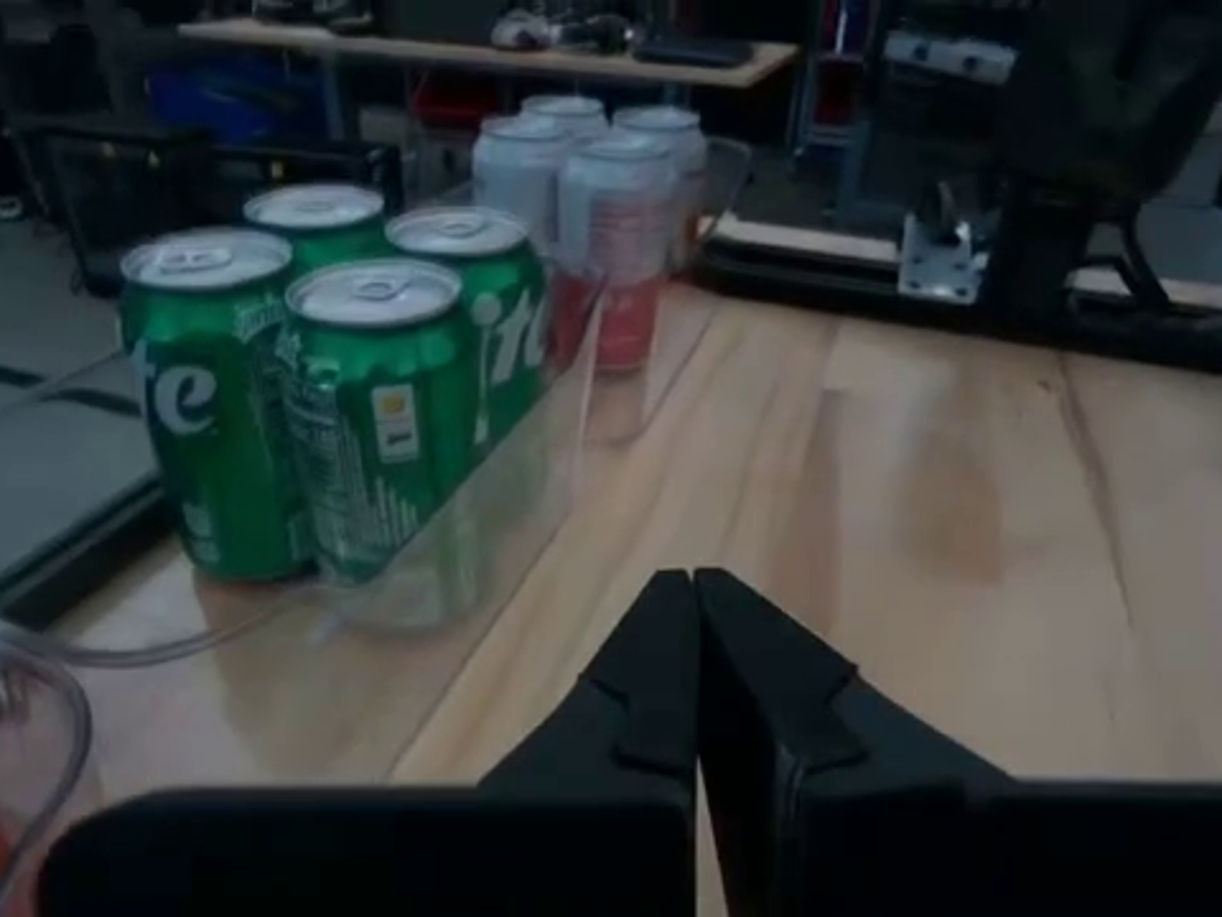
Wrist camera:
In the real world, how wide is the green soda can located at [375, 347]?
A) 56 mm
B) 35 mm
A) 56 mm
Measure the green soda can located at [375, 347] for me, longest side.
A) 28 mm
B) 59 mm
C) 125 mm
C) 125 mm
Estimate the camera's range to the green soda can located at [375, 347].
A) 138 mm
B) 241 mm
B) 241 mm
